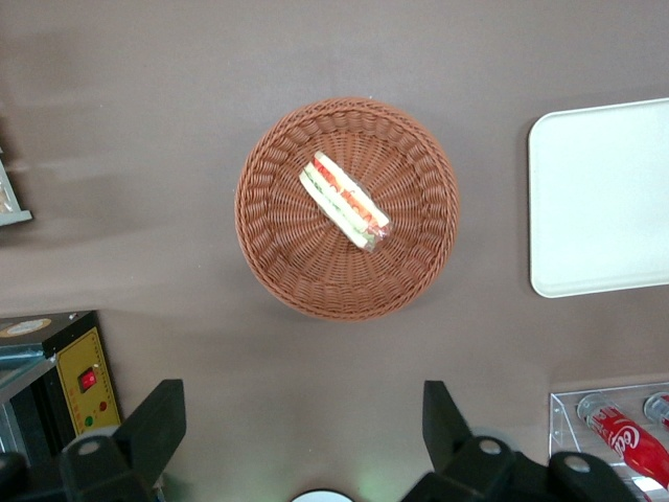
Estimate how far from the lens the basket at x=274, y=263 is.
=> Approximately 57.4 centimetres.
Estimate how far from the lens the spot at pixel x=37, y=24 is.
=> Approximately 53.0 centimetres.
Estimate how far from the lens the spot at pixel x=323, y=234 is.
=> Approximately 58.1 centimetres.
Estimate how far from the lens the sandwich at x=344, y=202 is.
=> Approximately 48.8 centimetres.
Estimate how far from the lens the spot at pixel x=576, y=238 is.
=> Approximately 59.2 centimetres.
